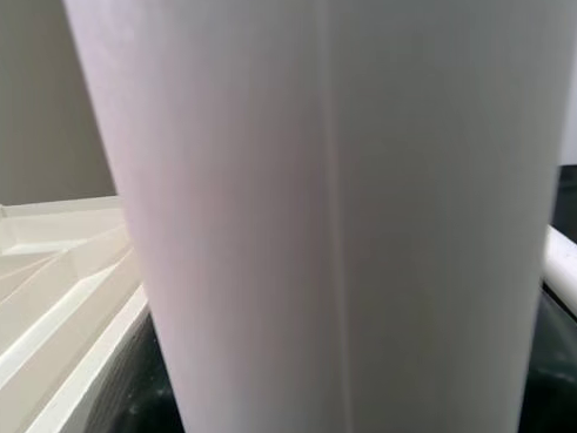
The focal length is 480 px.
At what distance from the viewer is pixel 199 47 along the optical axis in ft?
0.131

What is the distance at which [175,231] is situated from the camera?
50 mm

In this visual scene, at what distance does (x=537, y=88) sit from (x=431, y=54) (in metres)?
0.014

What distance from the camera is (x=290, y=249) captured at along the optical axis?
4.6 centimetres

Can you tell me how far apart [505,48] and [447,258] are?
0.021 metres

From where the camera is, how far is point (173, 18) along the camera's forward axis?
40 millimetres

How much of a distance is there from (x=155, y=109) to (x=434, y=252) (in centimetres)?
3.1

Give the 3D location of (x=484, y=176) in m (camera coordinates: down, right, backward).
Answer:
(-0.004, 0.019, -0.047)

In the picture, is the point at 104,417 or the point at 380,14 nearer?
the point at 380,14

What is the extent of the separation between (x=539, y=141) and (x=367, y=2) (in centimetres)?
2.5

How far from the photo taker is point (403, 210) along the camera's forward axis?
45mm

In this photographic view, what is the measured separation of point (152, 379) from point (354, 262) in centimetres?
3.2

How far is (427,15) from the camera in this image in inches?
1.53

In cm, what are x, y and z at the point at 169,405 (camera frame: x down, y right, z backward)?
(2.3, -1.5, -5.9)

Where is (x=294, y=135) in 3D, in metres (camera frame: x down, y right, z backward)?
(-0.007, 0.000, -0.041)

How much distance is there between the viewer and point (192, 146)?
44 mm

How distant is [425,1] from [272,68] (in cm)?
1.4

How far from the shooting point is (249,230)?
0.046 m

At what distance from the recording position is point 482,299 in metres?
0.053
